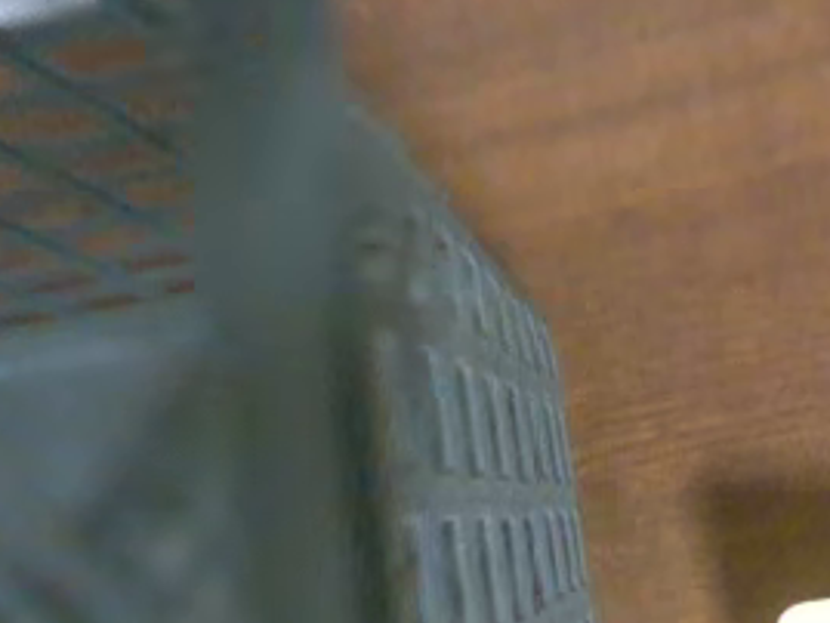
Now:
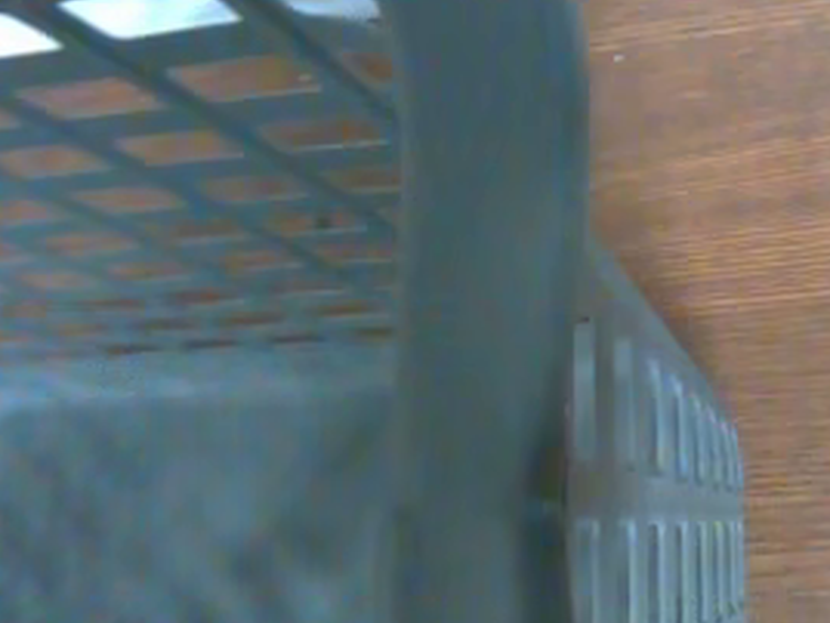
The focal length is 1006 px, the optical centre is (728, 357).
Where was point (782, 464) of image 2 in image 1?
[564, 366]
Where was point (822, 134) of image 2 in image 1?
[565, 65]
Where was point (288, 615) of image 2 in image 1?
[102, 576]
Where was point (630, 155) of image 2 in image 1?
[390, 104]
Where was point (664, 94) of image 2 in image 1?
[415, 43]
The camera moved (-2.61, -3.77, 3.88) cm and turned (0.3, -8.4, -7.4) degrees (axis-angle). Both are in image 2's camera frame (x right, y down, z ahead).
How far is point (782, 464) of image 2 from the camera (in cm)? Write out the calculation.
In image 1: (564, 366)
Lens distortion: small
With the camera's turn undone = (564, 366) rotated by (-0.3, 8.4, 7.4) degrees = (712, 360)
Parallax in y = 360 - 464 = -104 px
Pixels from centre = 360 - 357 = 3 px
Depth = (focal length * move down - pixels from centre * move ahead) / parallax = (1006 * (-3.77) - 3 * 3.88) / (-104) = (-3792.62 - 11.64) / (-104) = -3804.26 / (-104) = 36.6 cm
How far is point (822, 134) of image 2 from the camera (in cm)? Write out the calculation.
In image 1: (565, 65)
Lens distortion: small
With the camera's turn undone = (565, 65) rotated by (-0.3, 8.4, 7.4) degrees = (752, 65)
Parallax in x = 752 - 822 = -70 px
Pixels from centre = 752 - 728 = 24 px
Depth = (focal length * move right - pixels from centre * move ahead) / parallax = (1006 * (-2.61) - 24 * 3.88) / (-70) = (-2625.66 - 93.12) / (-70) = -2718.78 / (-70) = 38.8 cm
